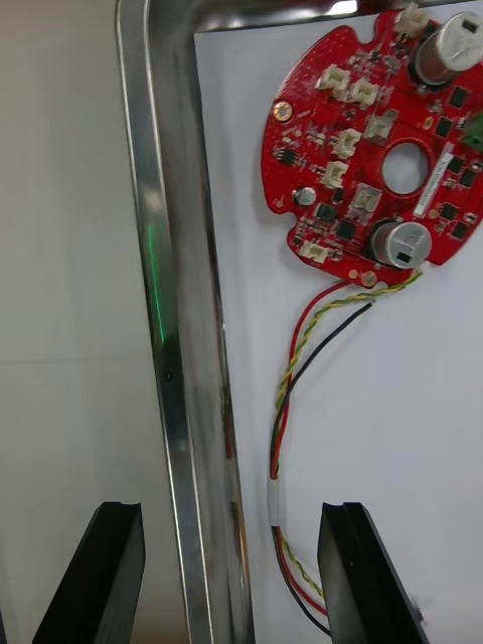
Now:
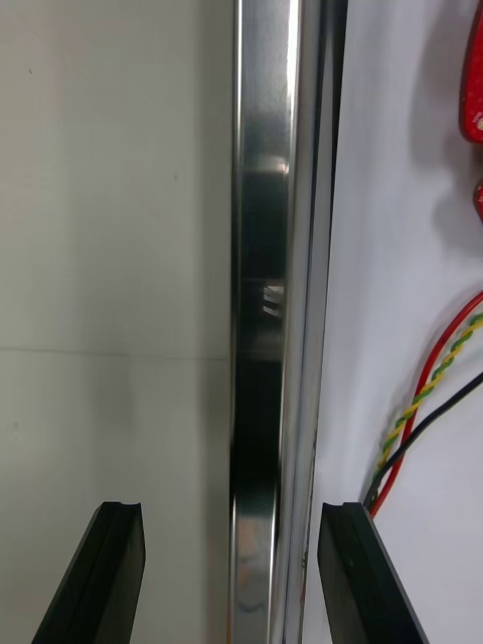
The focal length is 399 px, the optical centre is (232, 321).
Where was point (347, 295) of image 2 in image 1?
[234, 305]
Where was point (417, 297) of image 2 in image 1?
[276, 302]
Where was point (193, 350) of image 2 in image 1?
[147, 349]
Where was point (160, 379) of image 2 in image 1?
[129, 370]
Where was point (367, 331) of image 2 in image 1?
[250, 326]
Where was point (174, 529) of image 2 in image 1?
[148, 478]
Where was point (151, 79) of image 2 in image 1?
[108, 194]
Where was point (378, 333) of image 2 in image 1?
[257, 327]
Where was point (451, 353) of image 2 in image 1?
[304, 336]
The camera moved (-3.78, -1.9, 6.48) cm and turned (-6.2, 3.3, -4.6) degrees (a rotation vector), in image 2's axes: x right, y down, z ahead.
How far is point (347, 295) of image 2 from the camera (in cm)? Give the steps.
Same point in image 1: (234, 305)
Lens distortion: small
Without the rotation = (234, 305) rotated by (6.2, -3.3, 4.6) degrees = (214, 261)
Shift in x = 214 − 347 = -133 px
Pixels from centre = 214 − 232 = -18 px
Depth = (focal length × move right − pixels from centre × move ahead) / shift = (399 × (-3.78) − (-18) × 6.48) / (-133) = (-1508.22 − (-116.64)) / (-133) = -1391.58 / (-133) = 10.5 cm
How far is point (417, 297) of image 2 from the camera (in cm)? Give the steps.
Same point in image 1: (276, 302)
Lens distortion: small
Without the rotation = (276, 302) rotated by (6.2, -3.3, 4.6) degrees = (256, 261)
Shift in x = 256 − 417 = -161 px
Pixels from centre = 256 − 232 = 24 px
Depth = (focal length × move right − pixels from centre × move ahead) / shift = (399 × (-3.78) − 24 × 6.48) / (-161) = (-1508.22 − 155.52) / (-161) = -1663.74 / (-161) = 10.3 cm
